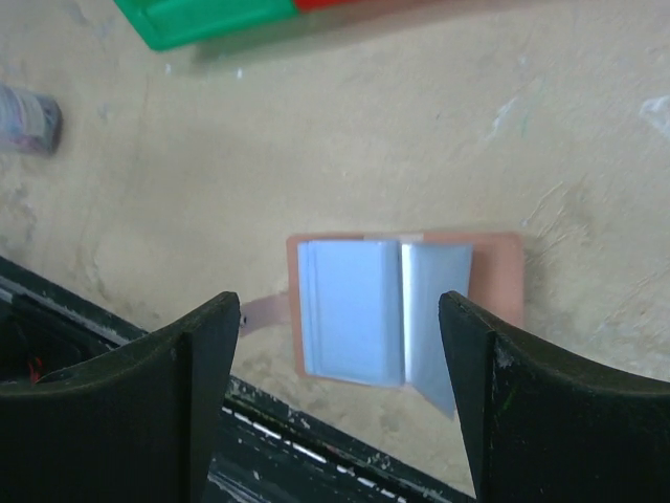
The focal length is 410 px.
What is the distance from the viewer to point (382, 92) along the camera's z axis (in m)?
0.258

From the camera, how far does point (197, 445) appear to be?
0.107 m

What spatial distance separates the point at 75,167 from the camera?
385 millimetres

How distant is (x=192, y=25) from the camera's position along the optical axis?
26.9cm

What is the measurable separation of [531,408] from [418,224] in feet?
0.611

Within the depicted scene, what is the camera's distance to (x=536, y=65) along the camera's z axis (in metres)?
0.222

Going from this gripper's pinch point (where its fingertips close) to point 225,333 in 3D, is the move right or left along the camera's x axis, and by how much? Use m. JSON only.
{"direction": "left", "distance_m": 0.036}

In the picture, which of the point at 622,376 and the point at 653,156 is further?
the point at 653,156

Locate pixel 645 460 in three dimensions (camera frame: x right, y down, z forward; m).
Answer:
(0.040, 0.027, 0.054)

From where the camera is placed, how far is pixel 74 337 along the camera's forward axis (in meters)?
0.406

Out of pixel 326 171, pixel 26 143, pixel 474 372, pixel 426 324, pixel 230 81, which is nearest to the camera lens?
pixel 474 372

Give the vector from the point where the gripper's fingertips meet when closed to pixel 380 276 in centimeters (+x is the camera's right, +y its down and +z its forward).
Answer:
(2.6, -0.4, 11.6)

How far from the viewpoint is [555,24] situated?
8.51 inches

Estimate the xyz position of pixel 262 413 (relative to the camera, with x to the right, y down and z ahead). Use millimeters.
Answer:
(-64, 125, 328)

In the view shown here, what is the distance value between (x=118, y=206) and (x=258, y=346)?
0.183m

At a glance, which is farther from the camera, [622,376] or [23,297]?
[23,297]

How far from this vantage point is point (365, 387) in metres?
0.286

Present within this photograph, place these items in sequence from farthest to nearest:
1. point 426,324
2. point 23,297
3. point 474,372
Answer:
point 23,297 > point 426,324 > point 474,372

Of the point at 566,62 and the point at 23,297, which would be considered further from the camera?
the point at 23,297

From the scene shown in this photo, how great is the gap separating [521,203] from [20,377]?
49.1 centimetres

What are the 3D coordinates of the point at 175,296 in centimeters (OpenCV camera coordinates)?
(-14.3, 3.3, 35.1)

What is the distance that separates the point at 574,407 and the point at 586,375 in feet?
0.044

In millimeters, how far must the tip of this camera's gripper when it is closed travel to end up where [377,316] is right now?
124

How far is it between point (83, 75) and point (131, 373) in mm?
396

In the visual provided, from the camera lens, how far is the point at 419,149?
0.253 m

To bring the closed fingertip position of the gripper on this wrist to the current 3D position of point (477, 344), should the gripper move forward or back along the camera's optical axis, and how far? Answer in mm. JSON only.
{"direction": "back", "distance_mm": 41}

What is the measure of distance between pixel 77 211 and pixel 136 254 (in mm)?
86
